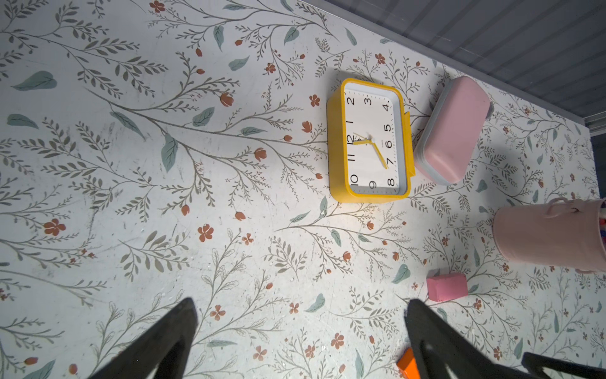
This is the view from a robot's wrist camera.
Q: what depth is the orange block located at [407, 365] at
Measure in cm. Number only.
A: 26.6
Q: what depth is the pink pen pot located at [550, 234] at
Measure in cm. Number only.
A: 29.7
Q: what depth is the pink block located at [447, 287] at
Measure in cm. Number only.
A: 29.8
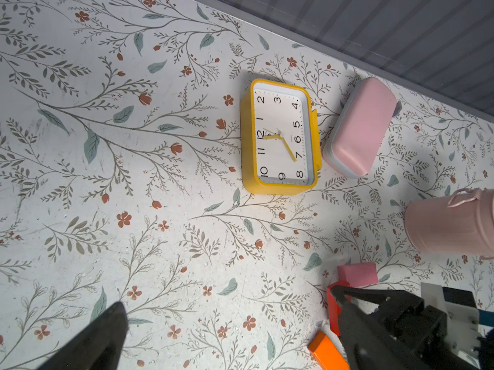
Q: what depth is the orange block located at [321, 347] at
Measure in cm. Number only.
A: 28.1
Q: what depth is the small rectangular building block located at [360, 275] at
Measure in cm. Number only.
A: 31.8
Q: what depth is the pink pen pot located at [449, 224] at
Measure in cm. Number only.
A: 32.2
